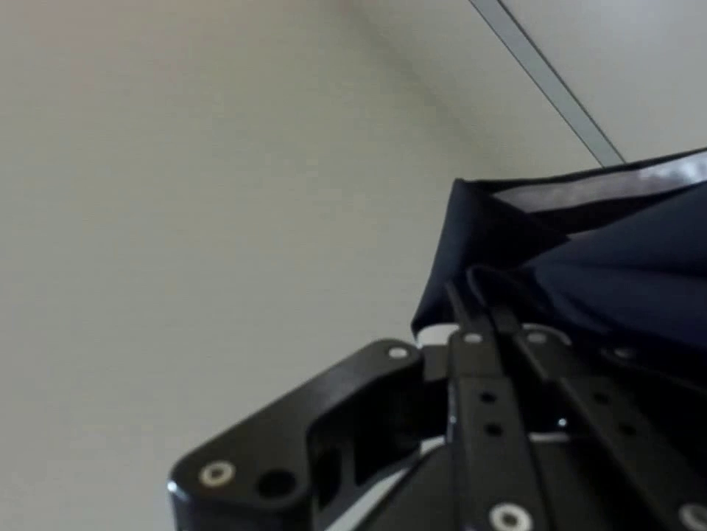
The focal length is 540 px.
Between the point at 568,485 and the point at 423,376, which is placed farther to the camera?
the point at 423,376

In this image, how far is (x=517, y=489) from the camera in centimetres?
7.3

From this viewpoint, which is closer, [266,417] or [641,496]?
[641,496]

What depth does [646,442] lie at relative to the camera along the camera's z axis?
0.08 metres

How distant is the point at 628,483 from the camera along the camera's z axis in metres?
0.08

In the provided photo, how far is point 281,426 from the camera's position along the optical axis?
3.89 inches

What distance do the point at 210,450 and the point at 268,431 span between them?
0.01 metres

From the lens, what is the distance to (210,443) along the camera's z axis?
0.10m

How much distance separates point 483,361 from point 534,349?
0.01 metres

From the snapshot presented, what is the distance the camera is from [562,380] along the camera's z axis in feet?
0.34

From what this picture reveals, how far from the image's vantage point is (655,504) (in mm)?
69

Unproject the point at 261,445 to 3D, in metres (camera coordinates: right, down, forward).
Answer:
(-0.016, 0.031, 0.094)

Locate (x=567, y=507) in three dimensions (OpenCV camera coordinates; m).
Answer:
(0.032, 0.036, 0.079)

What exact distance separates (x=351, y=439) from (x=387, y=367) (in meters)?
0.02

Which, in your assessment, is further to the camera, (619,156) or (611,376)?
(619,156)

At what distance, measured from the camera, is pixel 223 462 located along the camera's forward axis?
90 mm

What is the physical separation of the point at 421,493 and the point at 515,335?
0.06 meters
